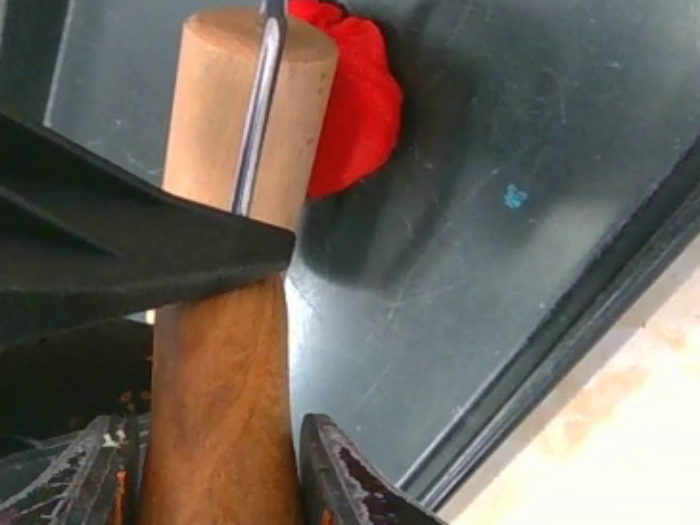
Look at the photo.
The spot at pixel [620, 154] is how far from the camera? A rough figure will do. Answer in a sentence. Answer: The spot at pixel [620, 154] is at a depth of 21 cm.
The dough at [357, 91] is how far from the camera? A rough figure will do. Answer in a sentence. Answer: The dough at [357, 91] is at a depth of 23 cm.
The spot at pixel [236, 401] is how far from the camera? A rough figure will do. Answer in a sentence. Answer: The spot at pixel [236, 401] is at a depth of 13 cm.
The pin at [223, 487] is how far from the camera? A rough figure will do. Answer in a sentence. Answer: The pin at [223, 487] is at a depth of 12 cm.
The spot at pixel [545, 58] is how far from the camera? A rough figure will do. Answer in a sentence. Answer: The spot at pixel [545, 58] is at a depth of 21 cm.
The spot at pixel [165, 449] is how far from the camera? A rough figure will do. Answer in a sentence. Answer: The spot at pixel [165, 449] is at a depth of 13 cm.
